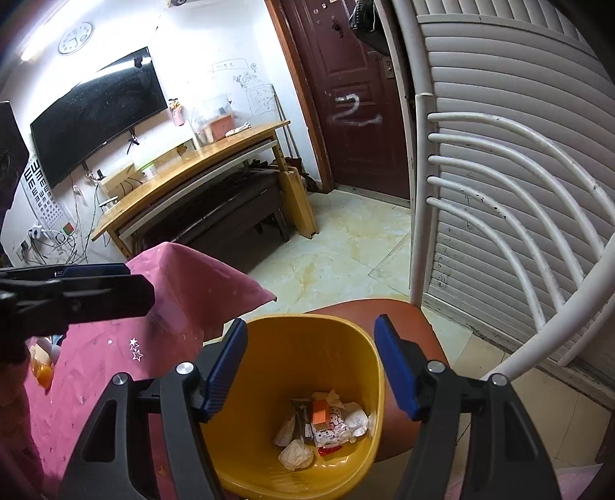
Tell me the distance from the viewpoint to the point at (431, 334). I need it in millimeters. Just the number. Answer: 434
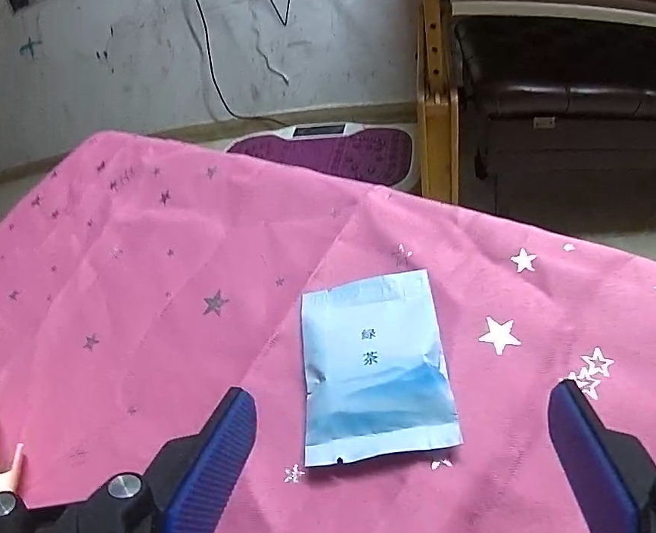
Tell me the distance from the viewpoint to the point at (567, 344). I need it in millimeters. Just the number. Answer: 152
